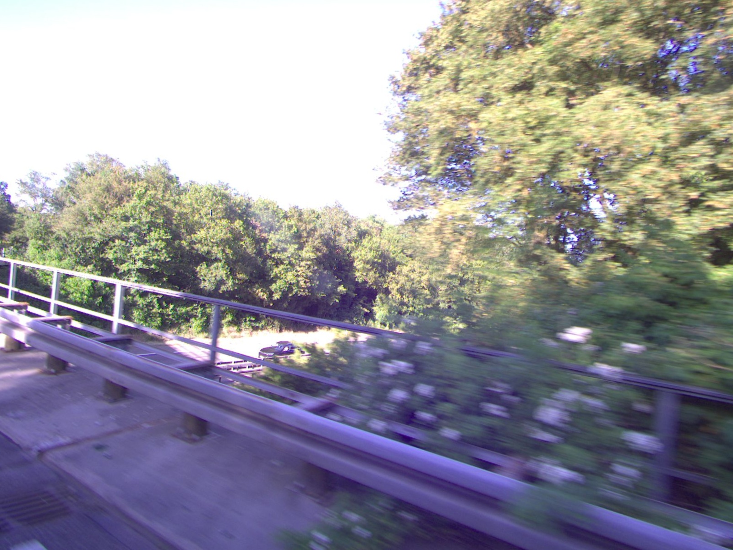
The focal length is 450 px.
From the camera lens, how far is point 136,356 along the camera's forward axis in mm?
35950

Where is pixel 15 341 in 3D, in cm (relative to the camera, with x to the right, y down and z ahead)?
(-404, 74, 527)

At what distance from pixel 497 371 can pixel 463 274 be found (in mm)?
776

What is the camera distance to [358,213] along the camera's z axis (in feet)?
236

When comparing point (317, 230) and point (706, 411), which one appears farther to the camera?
point (317, 230)

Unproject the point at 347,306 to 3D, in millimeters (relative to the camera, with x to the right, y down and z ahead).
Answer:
(-3039, 4703, 70375)

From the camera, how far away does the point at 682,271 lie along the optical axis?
14.8 feet

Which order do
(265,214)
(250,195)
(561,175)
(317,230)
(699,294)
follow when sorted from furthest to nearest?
(250,195)
(317,230)
(265,214)
(699,294)
(561,175)

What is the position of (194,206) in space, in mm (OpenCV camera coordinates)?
(-17756, -6798, 47361)

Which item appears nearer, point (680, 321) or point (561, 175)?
point (561, 175)

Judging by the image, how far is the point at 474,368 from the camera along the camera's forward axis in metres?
3.51

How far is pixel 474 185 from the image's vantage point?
9.35ft

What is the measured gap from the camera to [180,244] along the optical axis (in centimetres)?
4636

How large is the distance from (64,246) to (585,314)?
53.5m

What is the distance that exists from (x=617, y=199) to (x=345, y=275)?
64.4 metres

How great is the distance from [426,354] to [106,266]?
163ft

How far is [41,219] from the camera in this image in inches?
1720

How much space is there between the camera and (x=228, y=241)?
47.3 m

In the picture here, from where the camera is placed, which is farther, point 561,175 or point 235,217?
point 235,217

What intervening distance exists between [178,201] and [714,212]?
4981 cm

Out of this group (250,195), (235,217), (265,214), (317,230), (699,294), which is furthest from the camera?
(250,195)

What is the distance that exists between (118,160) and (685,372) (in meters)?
63.8

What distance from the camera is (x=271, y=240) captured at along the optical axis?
5366 cm
